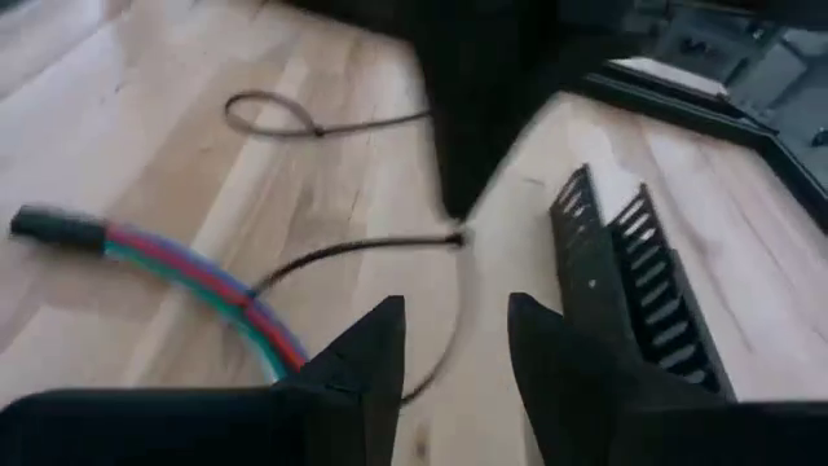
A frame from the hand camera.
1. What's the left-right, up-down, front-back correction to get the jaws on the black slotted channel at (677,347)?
Seen from the gripper's frame, the fingertips reach the black slotted channel at (677,347) by moving 13.0cm to the right, 8.1cm down and 9.4cm forward.
